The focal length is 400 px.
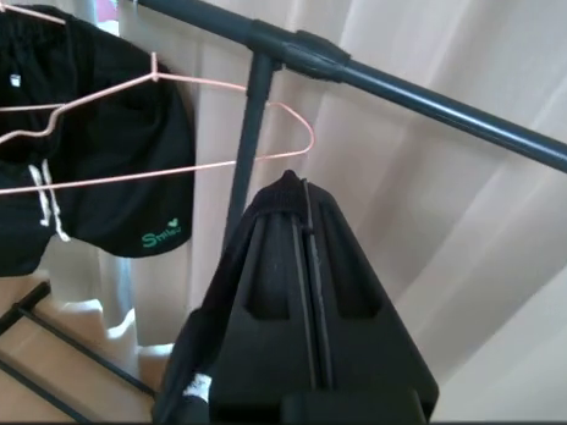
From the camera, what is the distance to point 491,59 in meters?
0.47

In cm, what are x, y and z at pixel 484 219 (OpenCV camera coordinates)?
(28.1, 1.0, 56.0)

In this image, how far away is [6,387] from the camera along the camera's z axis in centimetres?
114.9

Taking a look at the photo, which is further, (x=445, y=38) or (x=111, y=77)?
(x=111, y=77)

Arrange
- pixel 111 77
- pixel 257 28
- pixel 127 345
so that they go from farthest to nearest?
pixel 127 345 > pixel 111 77 > pixel 257 28

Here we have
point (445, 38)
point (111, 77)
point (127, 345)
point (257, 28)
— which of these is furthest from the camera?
point (127, 345)

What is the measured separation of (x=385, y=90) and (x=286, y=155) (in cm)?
33.3

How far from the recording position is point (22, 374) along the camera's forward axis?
1184mm

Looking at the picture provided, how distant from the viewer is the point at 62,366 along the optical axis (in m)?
1.23

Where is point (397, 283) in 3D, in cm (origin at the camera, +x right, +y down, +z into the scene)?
(19.9, 12.4, 69.2)

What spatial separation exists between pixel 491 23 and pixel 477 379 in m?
0.61

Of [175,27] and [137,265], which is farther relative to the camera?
[137,265]

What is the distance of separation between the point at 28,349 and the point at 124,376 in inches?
12.75

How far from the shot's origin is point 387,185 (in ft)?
2.19

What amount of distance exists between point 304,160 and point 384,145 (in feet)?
0.43

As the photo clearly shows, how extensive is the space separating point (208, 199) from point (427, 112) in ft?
1.76

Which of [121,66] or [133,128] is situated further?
[133,128]

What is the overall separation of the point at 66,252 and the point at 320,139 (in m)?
0.98

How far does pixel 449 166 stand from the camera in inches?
21.96

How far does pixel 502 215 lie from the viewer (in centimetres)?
55.6

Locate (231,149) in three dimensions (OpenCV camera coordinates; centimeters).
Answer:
(-9.2, -11.2, 71.0)

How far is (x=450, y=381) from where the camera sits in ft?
2.54

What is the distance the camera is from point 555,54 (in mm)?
420
